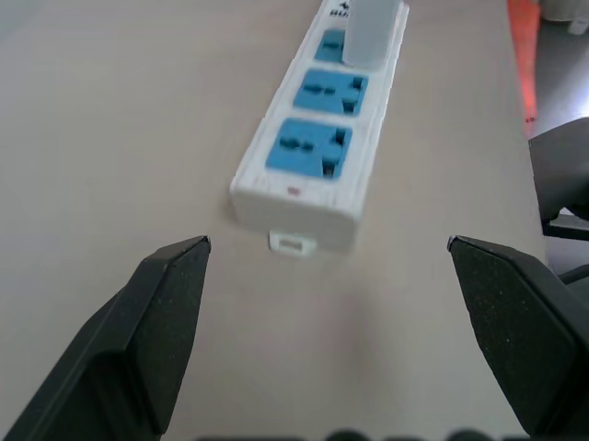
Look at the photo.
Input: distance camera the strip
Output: 6.3 inches
